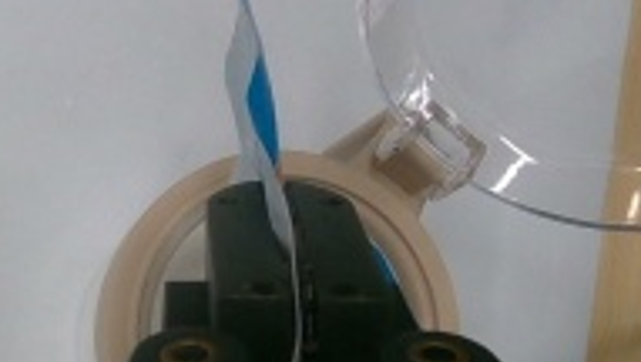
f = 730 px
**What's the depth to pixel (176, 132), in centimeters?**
I'd estimate 25.0 centimeters.

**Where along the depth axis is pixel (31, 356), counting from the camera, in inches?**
Its depth is about 8.4 inches.

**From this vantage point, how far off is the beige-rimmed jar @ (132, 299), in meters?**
Roughly 0.139 meters.

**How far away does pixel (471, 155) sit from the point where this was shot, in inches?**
I'd say 6.2 inches.

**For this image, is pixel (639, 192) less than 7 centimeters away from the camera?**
No.

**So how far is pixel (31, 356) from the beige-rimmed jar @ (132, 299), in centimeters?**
About 9.7 centimeters apart.

